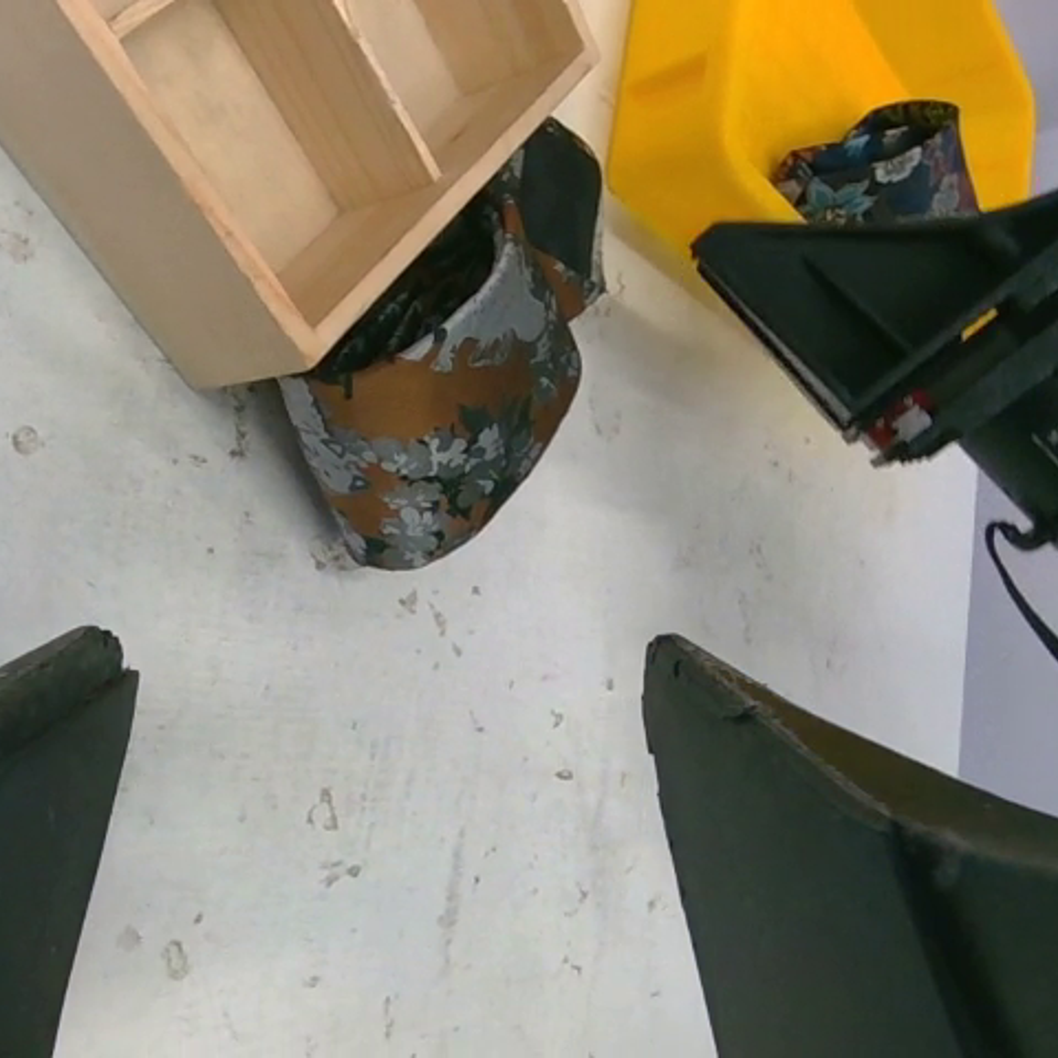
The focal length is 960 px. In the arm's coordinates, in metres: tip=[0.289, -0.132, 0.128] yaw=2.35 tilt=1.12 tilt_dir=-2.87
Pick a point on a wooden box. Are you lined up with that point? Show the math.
Wooden box: pixel (252, 142)
Going straight down, the gripper lands at: (50, 615)
Offset right in the picture ≈ 0.052 m
Offset up in the picture ≈ 0.133 m
Picture right, in the arm's axes = (cos(yaw), sin(yaw)) = (cos(2.35), sin(2.35)) = (-0.703, 0.711)
Picture up, in the arm's axes = (-sin(yaw), cos(yaw)) = (-0.711, -0.703)
Move = offset right * picture right + offset up * picture up = 0.052 * (-0.703, 0.711) + 0.133 * (-0.711, -0.703) = (-0.131, -0.057) m
Target = tip + move = (0.289, -0.132) + (-0.131, -0.057) = (0.158, -0.189) m
Length of the move = sqrt((-0.131)^2 + (-0.057)^2) = 0.143 m
Lined up (within 0.02 m)? 0.143 >= 0.02, so no
